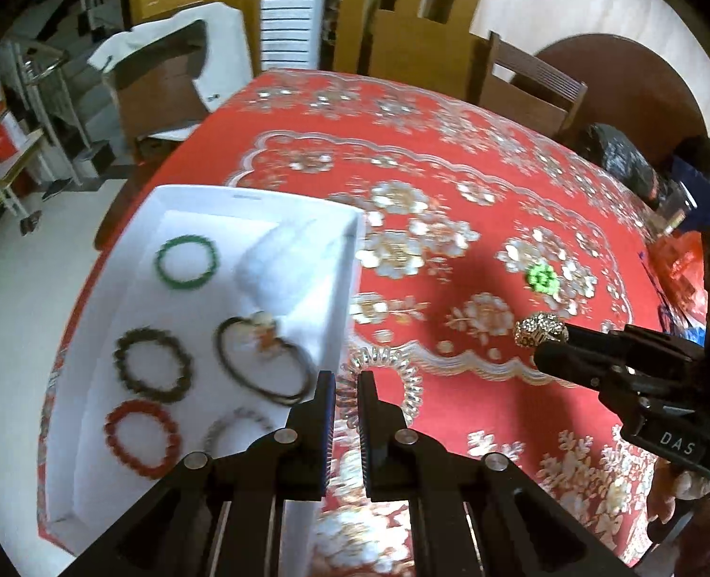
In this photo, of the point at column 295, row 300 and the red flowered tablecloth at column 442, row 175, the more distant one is the red flowered tablecloth at column 442, row 175.
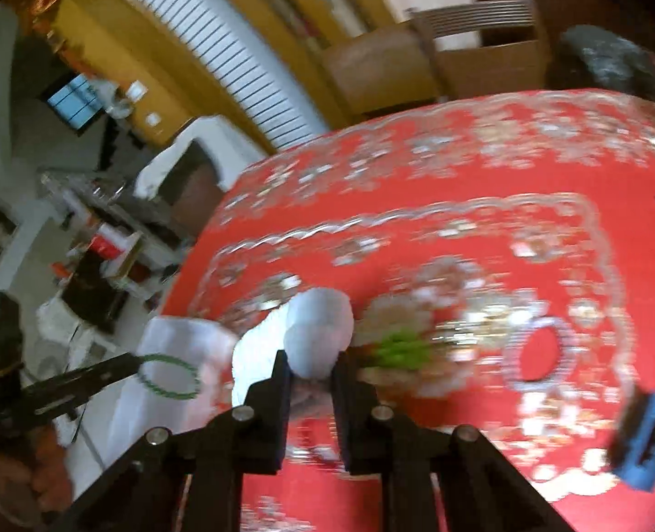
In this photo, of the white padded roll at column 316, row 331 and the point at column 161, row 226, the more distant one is the point at column 161, row 226.
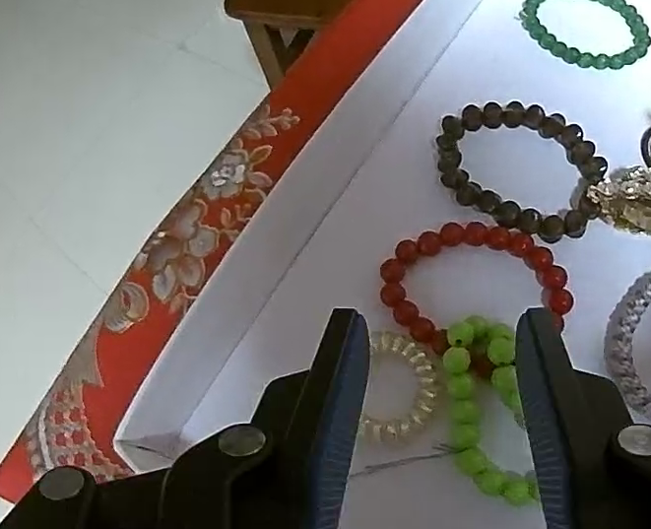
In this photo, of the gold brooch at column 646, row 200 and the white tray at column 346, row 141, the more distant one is the white tray.
